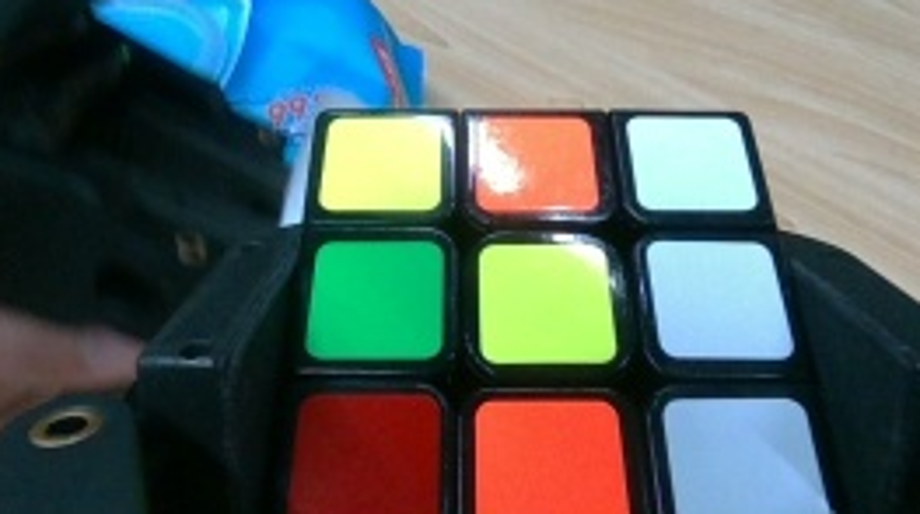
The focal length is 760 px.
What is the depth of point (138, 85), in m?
0.159
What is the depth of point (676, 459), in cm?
7.2
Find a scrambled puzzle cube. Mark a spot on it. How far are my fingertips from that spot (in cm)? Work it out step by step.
Where the fingertips would meet: pixel (513, 292), depth ≈ 11.2 cm
Scrambled puzzle cube: pixel (536, 337), depth ≈ 7.9 cm
Forward = object depth − fingertip depth = 7.9 − 11.2 = -3.3 cm
Right of the fingertips ≈ 0.0 cm
Down from the fingertips ≈ 0.3 cm
Total distance = √(forward² + right² + down²) = √((-3.3)² + 0.0² + 0.3²) = 3.3 cm
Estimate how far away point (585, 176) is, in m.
0.089
